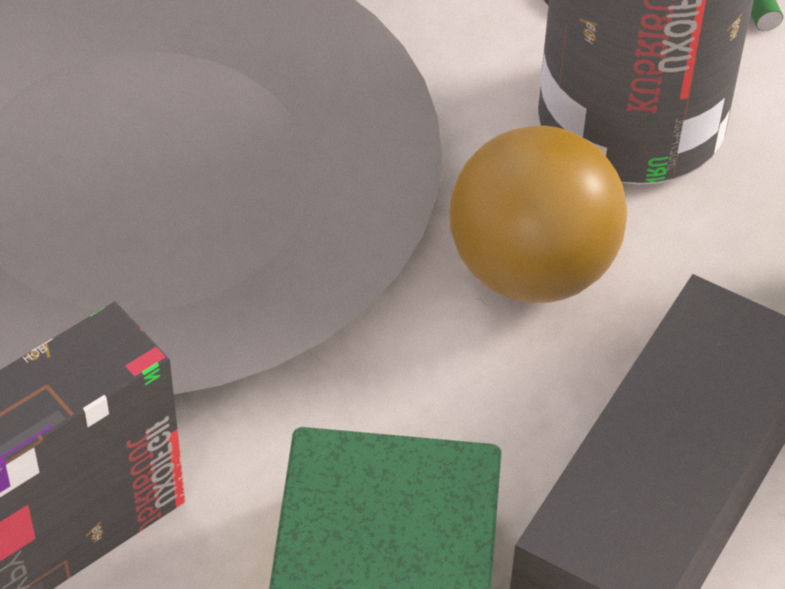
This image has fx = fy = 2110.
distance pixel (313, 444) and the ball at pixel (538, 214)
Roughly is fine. approx. 0.10m
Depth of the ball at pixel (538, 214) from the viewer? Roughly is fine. approx. 0.65m
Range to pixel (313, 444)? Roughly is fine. approx. 0.61m
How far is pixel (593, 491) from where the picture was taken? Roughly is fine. approx. 0.59m
